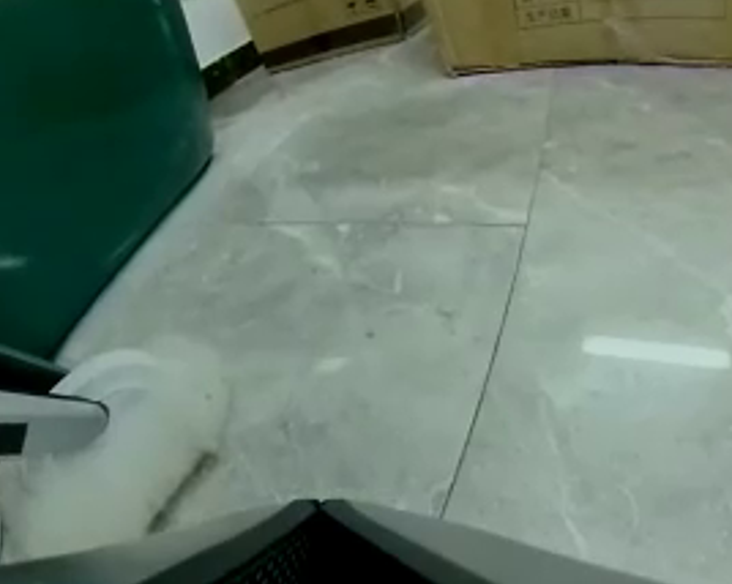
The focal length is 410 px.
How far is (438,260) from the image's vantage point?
1.049 feet

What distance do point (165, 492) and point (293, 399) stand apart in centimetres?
10.2

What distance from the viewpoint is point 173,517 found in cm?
22.3

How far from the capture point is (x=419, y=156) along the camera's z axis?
1.474 ft

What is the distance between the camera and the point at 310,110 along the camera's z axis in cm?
70.9

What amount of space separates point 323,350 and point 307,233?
0.16 meters

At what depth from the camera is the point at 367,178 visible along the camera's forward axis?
44.9 cm

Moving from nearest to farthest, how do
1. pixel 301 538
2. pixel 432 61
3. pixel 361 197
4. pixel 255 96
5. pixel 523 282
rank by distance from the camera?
pixel 301 538 < pixel 523 282 < pixel 361 197 < pixel 432 61 < pixel 255 96

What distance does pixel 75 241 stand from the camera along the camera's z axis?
0.41 m

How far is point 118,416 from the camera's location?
0.22 meters

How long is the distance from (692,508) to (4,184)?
576 millimetres

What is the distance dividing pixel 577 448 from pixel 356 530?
150 millimetres

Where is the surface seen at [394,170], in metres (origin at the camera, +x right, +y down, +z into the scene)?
(0.032, -0.132, 0.443)

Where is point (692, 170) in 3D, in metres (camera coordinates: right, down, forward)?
(0.279, -0.104, 0.302)

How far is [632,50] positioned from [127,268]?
722 mm

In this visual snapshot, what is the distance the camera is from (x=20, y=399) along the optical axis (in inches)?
6.70

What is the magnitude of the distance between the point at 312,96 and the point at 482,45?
1.156ft

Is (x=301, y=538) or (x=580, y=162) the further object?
(x=580, y=162)

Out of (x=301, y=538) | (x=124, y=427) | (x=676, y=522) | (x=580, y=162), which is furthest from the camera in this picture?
(x=580, y=162)

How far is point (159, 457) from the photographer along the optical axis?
0.23 metres

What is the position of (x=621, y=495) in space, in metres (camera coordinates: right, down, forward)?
(0.121, 0.093, 0.167)

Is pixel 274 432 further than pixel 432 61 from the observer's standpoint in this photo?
No

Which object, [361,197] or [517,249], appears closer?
[517,249]
